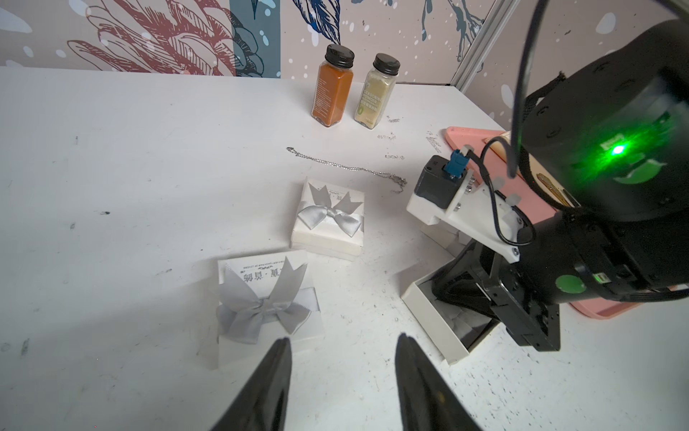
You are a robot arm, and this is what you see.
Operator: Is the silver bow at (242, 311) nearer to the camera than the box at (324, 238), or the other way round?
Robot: The silver bow.
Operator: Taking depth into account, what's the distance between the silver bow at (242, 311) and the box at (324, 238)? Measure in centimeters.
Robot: 9.6 centimeters.
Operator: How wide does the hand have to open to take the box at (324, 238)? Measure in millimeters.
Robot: 72 millimeters.
